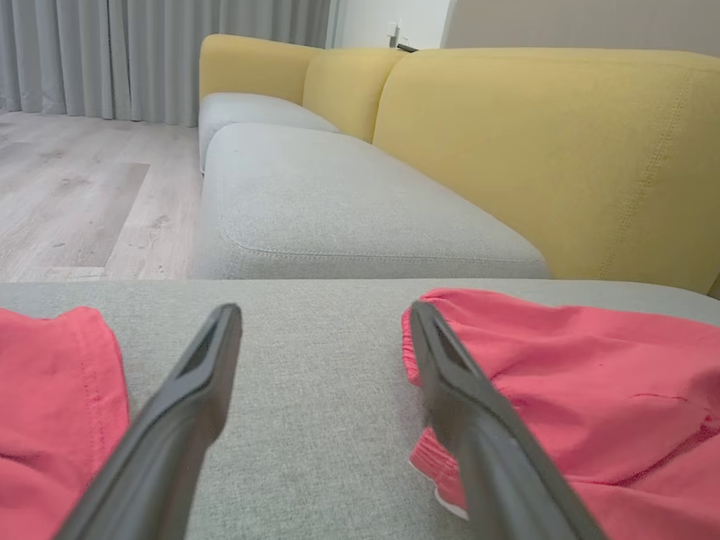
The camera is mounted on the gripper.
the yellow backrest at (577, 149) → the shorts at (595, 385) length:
65 cm
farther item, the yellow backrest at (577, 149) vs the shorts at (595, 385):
the yellow backrest
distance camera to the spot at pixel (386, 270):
61 cm
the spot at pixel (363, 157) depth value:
112 cm
